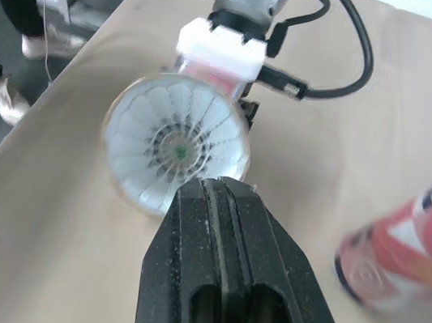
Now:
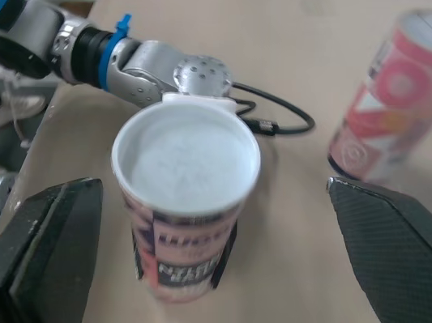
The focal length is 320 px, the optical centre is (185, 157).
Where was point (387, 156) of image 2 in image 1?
[404, 298]
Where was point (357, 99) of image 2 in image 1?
[395, 219]
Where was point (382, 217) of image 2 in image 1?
on the gripper
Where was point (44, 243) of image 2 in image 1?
on the gripper
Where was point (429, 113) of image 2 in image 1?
out of view
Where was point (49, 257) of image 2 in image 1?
on the gripper
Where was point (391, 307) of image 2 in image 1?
on the gripper
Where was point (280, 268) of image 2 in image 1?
out of view
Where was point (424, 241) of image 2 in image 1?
on the gripper
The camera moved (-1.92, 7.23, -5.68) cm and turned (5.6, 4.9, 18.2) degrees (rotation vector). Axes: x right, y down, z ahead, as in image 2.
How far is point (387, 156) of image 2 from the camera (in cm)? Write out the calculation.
In image 1: (404, 298)
Lens distortion: small
Without the rotation = (404, 298) rotated by (-5.6, -4.9, -18.2) degrees = (410, 256)
Parallax in y = 256 - 156 = 100 px
Pixels from centre = 256 - 157 = 99 px
Depth = (focal length * move down - pixels from centre * move ahead) / parallax = (320 * 7.23 - 99 * (-5.68)) / 100 = (2313.6 - (-562.32)) / 100 = 2875.92 / 100 = 28.8 cm
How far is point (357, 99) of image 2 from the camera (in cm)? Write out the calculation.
In image 1: (395, 219)
Lens distortion: small
Without the rotation = (395, 219) rotated by (-5.6, -4.9, -18.2) degrees = (374, 185)
Parallax in y = 185 - 99 = 86 px
Pixels from centre = 185 - 157 = 28 px
Depth = (focal length * move down - pixels from centre * move ahead) / parallax = (320 * 7.23 - 28 * (-5.68)) / 86 = (2313.6 - (-159.04)) / 86 = 2472.64 / 86 = 28.8 cm
